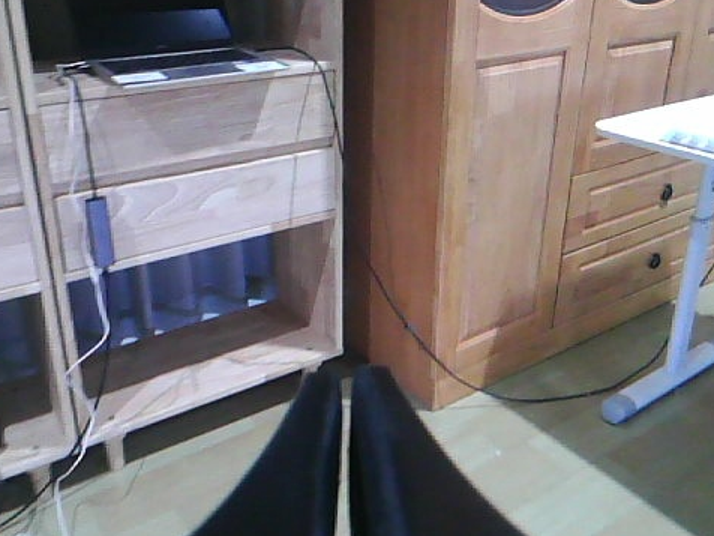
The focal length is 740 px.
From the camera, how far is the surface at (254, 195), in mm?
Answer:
About 1419 mm
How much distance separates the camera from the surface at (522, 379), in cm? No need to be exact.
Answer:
About 183 cm
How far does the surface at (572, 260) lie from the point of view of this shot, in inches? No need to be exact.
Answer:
About 72 in
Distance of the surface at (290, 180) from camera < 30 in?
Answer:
No
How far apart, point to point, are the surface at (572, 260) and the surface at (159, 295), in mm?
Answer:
About 1015 mm
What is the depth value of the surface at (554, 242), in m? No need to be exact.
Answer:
About 1.75 m
